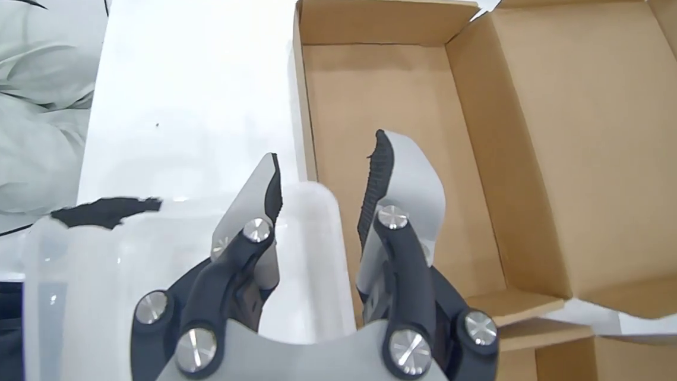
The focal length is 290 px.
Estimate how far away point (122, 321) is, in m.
0.23
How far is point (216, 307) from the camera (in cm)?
6.6
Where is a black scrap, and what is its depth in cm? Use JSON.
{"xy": [103, 210], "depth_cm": 17.1}
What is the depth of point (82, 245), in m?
0.24
